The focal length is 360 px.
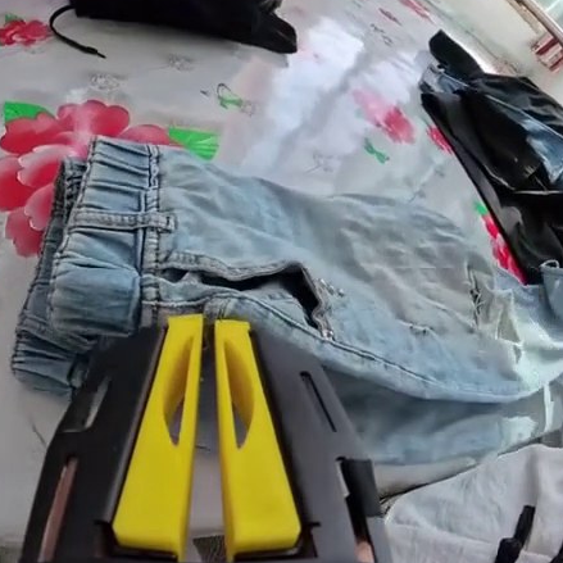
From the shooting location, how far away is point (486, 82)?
85.5 cm

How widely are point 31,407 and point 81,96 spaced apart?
30.2 centimetres

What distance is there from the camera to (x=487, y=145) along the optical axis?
0.73 meters

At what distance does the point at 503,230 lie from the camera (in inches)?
24.77

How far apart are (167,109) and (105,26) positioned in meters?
0.18

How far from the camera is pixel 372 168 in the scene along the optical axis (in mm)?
486

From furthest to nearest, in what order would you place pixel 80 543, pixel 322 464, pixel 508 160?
pixel 508 160 > pixel 322 464 > pixel 80 543

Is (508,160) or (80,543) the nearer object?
(80,543)

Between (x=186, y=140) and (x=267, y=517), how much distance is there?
354mm

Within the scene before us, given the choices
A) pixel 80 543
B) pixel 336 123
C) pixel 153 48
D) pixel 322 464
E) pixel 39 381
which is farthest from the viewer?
pixel 336 123

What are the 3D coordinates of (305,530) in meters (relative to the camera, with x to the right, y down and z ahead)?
(0.006, 0.047, 0.059)

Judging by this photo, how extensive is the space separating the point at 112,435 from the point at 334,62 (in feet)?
2.25

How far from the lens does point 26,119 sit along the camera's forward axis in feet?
0.88

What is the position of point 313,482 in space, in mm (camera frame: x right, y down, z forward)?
(8, 41, 68)

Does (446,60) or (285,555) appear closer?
(285,555)

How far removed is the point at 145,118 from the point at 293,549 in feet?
1.24

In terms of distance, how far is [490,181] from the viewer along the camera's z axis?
0.70 m

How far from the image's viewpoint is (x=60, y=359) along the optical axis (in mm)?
192

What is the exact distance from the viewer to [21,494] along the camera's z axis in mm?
162

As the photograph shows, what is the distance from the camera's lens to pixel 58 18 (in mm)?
339

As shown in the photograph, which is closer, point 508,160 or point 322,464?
point 322,464

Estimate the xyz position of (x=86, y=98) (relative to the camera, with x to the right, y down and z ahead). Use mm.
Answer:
(-190, -194, 308)

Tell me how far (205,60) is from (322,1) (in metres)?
0.55
